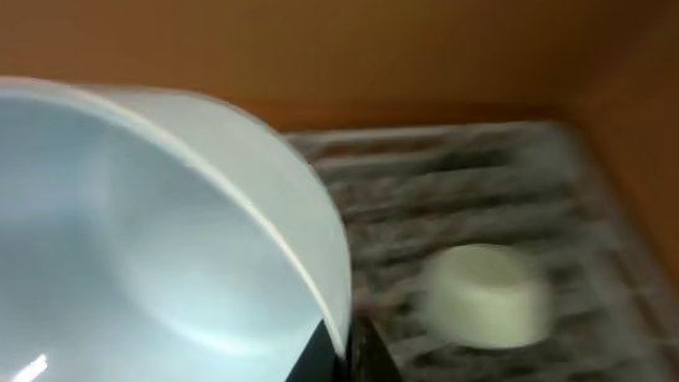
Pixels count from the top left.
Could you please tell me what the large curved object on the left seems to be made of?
Smooth plastic or ceramic
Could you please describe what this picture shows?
A pale, smooth, rounded bowl-like object fills the left side close to the camera, with dark gripper tips at the bottom edge and a blurry whitish object resting on a grey-brown slatted surface beside an orange-brown background.
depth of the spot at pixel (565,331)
around 45.0 centimeters
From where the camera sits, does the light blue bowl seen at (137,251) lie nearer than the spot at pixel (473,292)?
yes
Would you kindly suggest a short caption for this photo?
Close-up of a pale bowl near a gripper
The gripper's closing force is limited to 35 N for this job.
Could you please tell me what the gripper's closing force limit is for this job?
The gripper's closing force is limited to 35 N.
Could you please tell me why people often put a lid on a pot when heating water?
A lid keeps the heat in, so the water boils sooner.
